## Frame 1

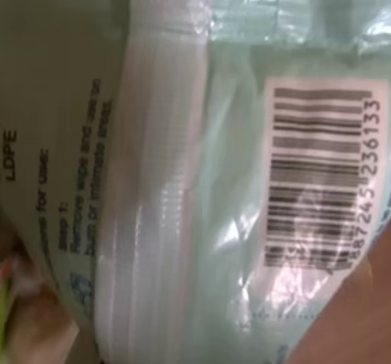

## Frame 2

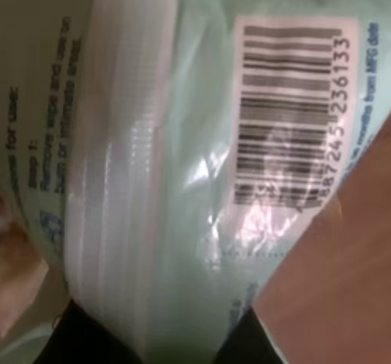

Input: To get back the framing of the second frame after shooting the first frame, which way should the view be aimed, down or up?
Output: Down
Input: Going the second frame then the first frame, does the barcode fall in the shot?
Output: Yes
